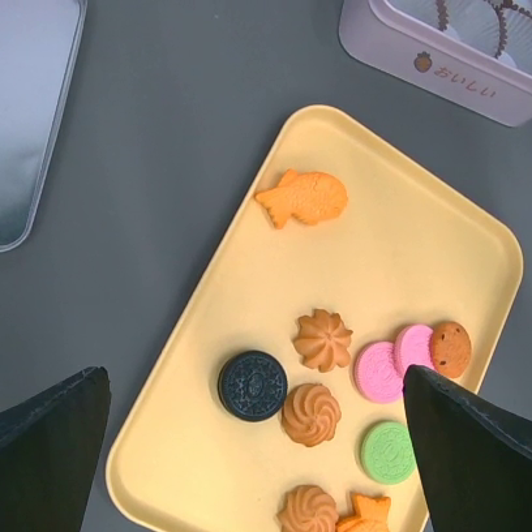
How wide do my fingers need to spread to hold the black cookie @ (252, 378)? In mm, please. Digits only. 45
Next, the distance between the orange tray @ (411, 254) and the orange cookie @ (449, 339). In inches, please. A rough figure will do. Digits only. 3
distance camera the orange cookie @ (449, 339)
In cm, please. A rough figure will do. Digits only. 37
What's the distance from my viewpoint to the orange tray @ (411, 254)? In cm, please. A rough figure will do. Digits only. 38
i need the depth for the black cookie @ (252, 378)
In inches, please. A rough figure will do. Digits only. 13
